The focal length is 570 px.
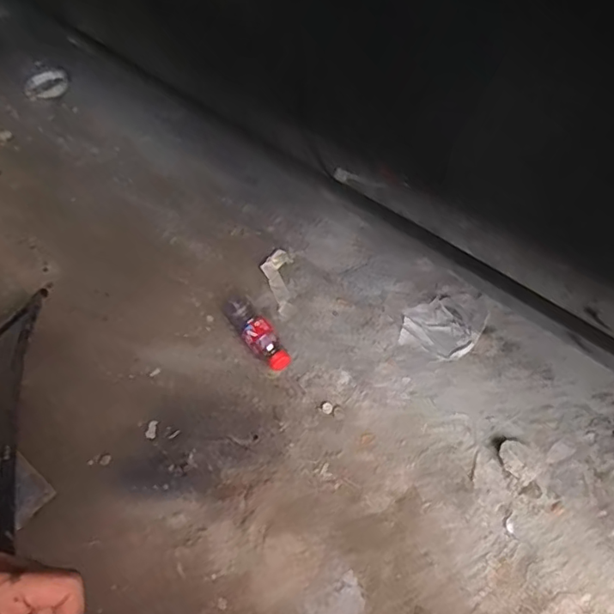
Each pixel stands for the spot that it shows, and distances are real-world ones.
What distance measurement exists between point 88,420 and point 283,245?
1.463ft

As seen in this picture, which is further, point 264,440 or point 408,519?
point 264,440

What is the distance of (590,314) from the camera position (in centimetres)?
80.1

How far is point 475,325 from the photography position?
88.7 cm

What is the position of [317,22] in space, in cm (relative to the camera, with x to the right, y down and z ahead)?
(2.2, -58.1, 118.1)

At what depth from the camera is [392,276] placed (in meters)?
0.951

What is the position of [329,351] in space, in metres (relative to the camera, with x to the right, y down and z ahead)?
(0.036, 0.072, 0.903)

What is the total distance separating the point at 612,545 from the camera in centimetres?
70.5

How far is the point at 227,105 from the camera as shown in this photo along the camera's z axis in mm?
1223

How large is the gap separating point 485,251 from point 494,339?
142mm

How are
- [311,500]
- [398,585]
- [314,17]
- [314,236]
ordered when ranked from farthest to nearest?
[314,17]
[314,236]
[311,500]
[398,585]

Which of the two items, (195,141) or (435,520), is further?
(195,141)

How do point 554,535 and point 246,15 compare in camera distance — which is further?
point 246,15

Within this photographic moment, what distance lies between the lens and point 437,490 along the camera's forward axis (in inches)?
29.98

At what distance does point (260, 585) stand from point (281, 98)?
0.989m

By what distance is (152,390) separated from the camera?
90.3 centimetres

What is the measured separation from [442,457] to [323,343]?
0.258 m

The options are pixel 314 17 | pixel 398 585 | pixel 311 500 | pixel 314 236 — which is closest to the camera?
pixel 398 585

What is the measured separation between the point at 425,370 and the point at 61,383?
0.583 meters

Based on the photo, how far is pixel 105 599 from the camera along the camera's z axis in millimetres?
753

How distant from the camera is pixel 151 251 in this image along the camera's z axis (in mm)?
1140

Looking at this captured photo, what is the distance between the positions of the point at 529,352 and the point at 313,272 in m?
0.380

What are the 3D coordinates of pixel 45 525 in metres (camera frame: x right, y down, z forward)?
(-0.374, 0.313, 0.815)
